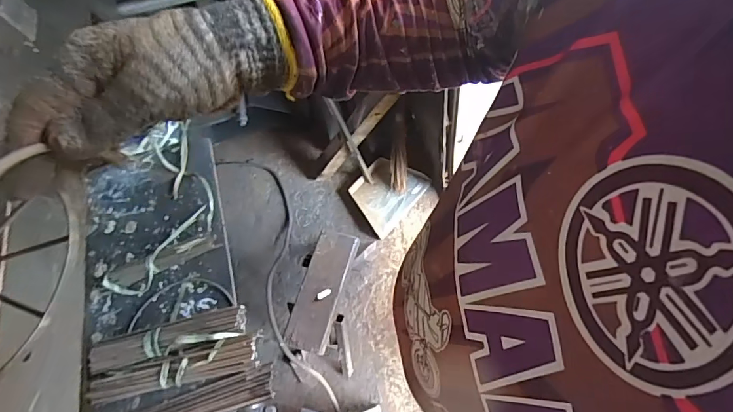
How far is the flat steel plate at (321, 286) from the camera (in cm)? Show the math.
Edges: (339, 233), (301, 351)
Actual size ~ 30.3 cm
Size in pixels = sqrt((339 - 301)**2 + (351 - 233)**2) = 124 px
Focal length ~ 430 px
Distance = focal length * actual size / size in pixels = 430 * 30.3 / 124 = 105.1 cm
